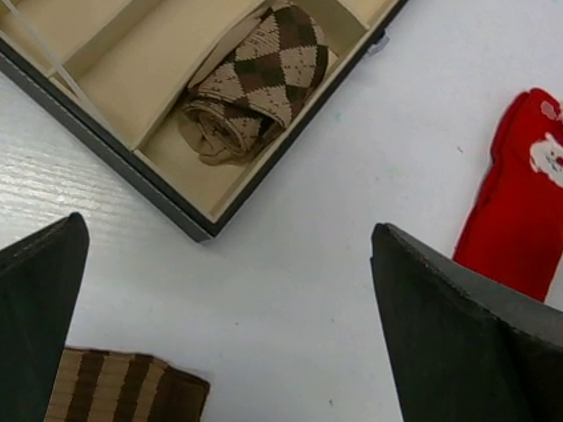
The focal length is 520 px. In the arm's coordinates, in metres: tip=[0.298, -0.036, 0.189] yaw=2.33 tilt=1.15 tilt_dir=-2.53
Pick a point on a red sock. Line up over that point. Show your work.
Red sock: at (533, 192)
Where the gripper would land: (148, 265)
Gap right in the picture ≈ 0.293 m
Gap up in the picture ≈ 0.066 m
Picture right, in the arm's axes = (cos(yaw), sin(yaw)) = (cos(2.33), sin(2.33)) = (-0.688, 0.725)
Picture up, in the arm's axes = (-sin(yaw), cos(yaw)) = (-0.725, -0.688)
Move = gap right × picture right + gap up × picture up = 0.293 × (-0.688, 0.725) + 0.066 × (-0.725, -0.688) = (-0.249, 0.167) m
New position = tip + move = (0.298, -0.036) + (-0.249, 0.167) = (0.049, 0.131) m
Distance to move = √((-0.249)² + 0.167²) = 0.300 m
Lined up before moving (within 0.02 m)? 0.300 ≥ 0.02, so no
